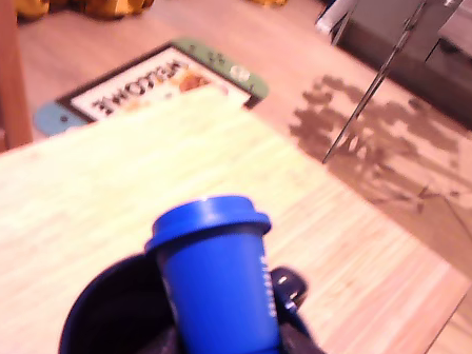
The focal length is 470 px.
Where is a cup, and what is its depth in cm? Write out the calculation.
Location: (207, 246)
Endpoints: (169, 300), (268, 273)
Size in the image = sqrt((268 - 169)**2 + (300 - 273)**2) = 103 px
Physical size ~ 2.7 cm
Depth = focal length * physical size / size in the image = 470 * 2.7 / 103 = 12.3 cm
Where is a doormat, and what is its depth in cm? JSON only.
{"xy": [180, 66], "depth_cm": 177.2}
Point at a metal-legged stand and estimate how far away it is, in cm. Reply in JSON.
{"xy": [414, 15], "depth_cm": 142.6}
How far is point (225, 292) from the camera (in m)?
0.116
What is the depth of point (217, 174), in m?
0.346
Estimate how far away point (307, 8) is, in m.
2.481
